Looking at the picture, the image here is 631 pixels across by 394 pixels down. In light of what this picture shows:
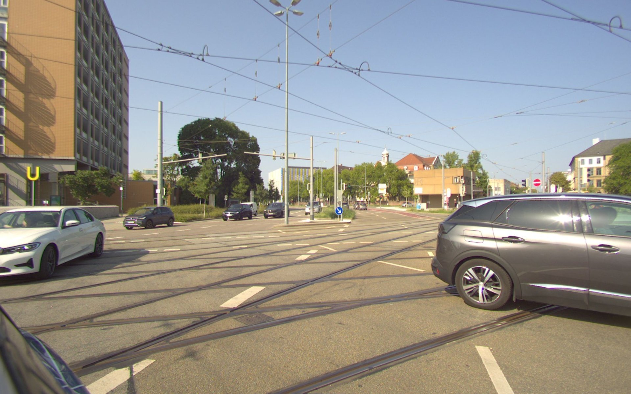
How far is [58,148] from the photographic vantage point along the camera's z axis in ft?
146

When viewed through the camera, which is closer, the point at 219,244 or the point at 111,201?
the point at 219,244

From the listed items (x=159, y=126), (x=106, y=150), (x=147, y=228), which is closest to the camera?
(x=147, y=228)

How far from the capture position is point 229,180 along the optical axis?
69112mm

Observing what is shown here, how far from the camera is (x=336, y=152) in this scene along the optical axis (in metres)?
35.0

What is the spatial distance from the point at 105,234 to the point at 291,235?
6729mm

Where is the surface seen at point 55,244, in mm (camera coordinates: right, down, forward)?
(-5553, 1035, 7121)

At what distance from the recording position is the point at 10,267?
277 inches

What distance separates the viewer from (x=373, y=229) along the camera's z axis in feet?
57.0

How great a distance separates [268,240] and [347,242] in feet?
9.72

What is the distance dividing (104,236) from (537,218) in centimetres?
1077

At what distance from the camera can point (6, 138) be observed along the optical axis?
139ft

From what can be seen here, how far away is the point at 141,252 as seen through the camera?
30.3 ft

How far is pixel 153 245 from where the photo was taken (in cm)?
1111

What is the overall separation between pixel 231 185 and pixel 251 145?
9171 millimetres

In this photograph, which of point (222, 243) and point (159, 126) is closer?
point (222, 243)

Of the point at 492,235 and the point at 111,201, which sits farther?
the point at 111,201

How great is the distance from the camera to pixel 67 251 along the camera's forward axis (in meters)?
7.59

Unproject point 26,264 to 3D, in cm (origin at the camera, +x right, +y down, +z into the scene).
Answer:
(-604, 142, 698)

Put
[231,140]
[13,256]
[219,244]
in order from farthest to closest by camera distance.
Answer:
[231,140]
[219,244]
[13,256]

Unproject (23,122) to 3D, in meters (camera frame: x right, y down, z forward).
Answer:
(-37.81, -9.38, 43.15)

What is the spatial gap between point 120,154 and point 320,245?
81.3 m

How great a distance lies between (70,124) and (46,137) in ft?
10.8
